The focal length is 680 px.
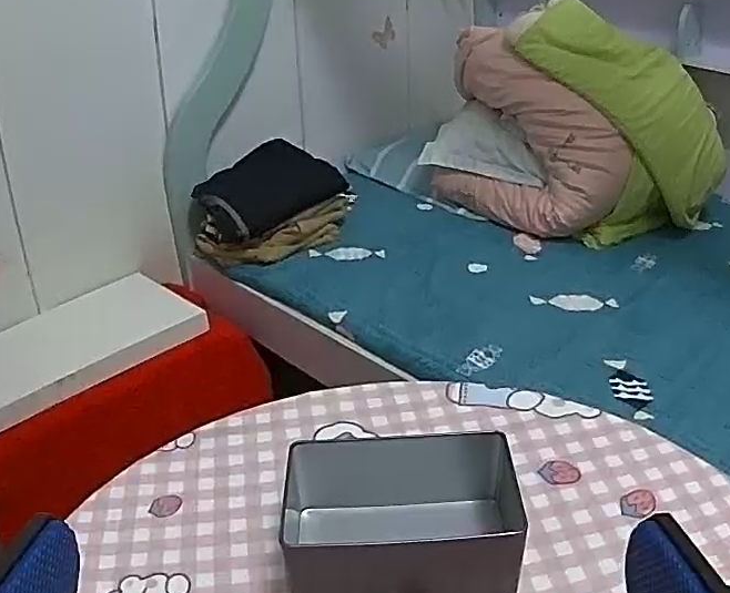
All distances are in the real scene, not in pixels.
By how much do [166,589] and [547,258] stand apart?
1190 millimetres

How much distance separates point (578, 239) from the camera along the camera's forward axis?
59.89 inches

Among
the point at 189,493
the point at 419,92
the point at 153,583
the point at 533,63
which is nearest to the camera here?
the point at 153,583

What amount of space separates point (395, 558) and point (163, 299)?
3.861 ft

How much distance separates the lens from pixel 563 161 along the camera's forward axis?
1.448 meters

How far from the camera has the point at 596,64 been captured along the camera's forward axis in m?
1.451

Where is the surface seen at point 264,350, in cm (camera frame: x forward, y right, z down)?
(153.0, -22.7, 12.2)

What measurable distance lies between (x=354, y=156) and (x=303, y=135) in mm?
193

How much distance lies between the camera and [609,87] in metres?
1.424

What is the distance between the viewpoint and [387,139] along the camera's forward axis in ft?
6.595

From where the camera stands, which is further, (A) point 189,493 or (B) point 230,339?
(B) point 230,339

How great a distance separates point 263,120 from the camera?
1697 millimetres

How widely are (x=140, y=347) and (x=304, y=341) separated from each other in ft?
1.080

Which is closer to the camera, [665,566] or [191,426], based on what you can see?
[665,566]

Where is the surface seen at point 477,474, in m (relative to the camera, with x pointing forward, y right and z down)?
(0.462, 0.079, 0.124)

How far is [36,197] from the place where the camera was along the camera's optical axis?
53.33 inches

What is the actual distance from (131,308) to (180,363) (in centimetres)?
20.3

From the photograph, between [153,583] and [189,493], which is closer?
[153,583]

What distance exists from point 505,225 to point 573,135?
0.281 metres

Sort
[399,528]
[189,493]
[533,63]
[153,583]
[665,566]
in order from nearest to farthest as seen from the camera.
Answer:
[665,566] → [153,583] → [399,528] → [189,493] → [533,63]

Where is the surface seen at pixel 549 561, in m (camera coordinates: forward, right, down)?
(0.421, 0.124, 0.176)

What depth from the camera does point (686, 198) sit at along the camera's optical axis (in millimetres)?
1449

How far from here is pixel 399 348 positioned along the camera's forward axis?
46.43 inches
